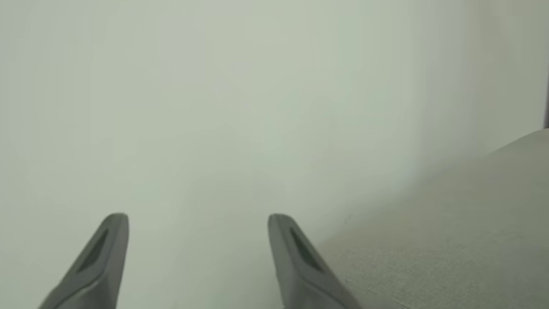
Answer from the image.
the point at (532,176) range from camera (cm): 79.0
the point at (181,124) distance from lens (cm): 69.2
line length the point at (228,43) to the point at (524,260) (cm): 60.0
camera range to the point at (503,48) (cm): 147.0
